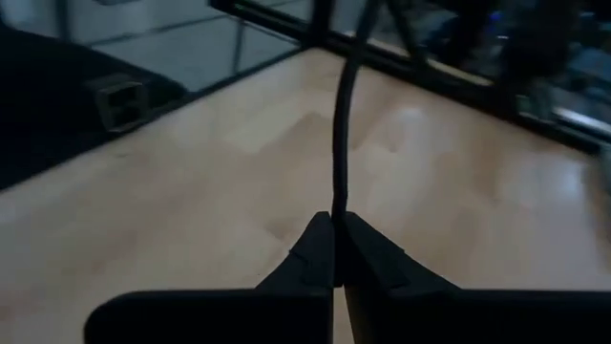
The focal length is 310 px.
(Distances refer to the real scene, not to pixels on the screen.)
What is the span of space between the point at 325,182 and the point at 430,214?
112 mm

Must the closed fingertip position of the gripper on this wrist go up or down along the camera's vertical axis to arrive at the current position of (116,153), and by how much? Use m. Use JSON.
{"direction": "up", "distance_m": 0.038}

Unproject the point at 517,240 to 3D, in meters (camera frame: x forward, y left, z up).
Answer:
(0.313, -0.213, -0.067)

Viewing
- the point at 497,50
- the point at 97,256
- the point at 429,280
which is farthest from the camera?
the point at 497,50

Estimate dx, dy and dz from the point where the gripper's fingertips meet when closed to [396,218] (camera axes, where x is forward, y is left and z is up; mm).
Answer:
(195, -76, -25)

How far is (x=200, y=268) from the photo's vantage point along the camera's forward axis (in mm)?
227

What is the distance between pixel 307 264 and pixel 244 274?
0.177 meters

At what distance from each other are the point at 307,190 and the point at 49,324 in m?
0.212

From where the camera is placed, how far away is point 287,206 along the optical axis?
28.8 cm

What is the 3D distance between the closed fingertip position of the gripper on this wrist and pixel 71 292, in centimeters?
19.4

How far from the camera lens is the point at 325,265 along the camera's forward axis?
68 millimetres

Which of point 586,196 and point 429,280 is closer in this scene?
point 429,280

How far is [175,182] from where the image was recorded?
28.3cm

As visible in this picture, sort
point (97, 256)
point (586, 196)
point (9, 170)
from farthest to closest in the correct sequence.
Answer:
point (586, 196), point (9, 170), point (97, 256)

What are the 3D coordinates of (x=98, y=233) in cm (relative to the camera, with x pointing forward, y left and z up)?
(23.2, 15.7, -4.5)

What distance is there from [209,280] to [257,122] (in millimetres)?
212

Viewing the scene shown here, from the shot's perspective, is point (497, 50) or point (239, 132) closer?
point (239, 132)

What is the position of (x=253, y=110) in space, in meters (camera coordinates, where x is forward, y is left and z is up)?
(0.401, 0.071, 0.082)

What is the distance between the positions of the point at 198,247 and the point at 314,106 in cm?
26.6

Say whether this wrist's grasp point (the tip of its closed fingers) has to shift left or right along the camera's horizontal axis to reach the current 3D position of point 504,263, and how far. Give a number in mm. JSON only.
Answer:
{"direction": "right", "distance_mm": 171}

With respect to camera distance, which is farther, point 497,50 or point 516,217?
point 497,50

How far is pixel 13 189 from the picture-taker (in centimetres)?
24.5

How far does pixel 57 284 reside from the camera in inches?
7.87

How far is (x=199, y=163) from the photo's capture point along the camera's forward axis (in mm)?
309

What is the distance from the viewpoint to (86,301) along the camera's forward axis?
0.195m

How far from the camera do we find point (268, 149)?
34.7cm

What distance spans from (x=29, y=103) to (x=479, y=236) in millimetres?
459
